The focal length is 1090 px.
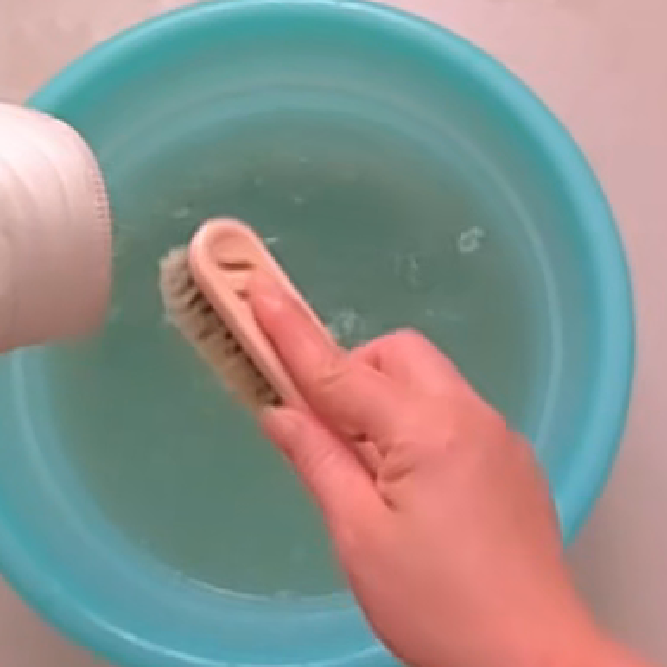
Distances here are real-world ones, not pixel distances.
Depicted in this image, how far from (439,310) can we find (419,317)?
0.015 metres

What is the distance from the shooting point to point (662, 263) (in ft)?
2.454

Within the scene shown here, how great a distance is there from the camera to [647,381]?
770 mm

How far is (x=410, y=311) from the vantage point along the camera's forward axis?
687 mm

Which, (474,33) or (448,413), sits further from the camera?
(474,33)

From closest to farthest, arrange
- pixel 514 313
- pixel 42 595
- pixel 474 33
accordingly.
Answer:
pixel 42 595 → pixel 514 313 → pixel 474 33

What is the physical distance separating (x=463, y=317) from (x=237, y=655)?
238 mm

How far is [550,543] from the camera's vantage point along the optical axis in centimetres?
37.3

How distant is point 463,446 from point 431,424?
0.49 inches

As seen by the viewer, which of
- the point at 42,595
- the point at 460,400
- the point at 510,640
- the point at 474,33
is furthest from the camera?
the point at 474,33

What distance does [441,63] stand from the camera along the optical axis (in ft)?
2.020

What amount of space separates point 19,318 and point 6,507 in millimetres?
249

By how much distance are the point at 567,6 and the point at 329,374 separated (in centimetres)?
51.8

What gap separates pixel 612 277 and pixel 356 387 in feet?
0.841

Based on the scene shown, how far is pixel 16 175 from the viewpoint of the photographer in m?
0.351

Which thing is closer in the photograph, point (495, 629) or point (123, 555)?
point (495, 629)

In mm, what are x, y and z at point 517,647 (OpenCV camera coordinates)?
(54, 91, 336)

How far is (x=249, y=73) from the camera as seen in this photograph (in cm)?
65.1

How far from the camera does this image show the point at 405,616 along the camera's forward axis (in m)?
0.348

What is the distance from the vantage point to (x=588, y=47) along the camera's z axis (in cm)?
78.1

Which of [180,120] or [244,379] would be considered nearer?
[244,379]

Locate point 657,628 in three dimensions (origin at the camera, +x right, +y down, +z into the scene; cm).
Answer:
(21.4, 19.2, 75.4)

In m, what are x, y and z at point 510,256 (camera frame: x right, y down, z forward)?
(0.105, -0.047, 0.650)
